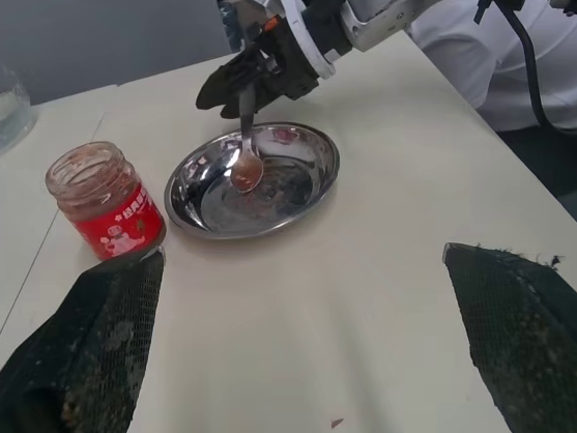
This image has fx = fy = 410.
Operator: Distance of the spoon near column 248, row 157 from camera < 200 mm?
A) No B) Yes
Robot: A
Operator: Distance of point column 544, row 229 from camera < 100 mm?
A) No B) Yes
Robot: A
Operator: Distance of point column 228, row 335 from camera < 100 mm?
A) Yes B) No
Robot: B
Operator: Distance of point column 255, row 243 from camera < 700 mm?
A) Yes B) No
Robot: A
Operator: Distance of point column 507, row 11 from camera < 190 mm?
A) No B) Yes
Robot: A
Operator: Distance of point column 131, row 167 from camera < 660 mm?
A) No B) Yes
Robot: B
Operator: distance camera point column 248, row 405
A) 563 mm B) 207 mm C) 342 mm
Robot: B
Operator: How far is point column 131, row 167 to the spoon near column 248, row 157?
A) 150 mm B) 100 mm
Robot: B
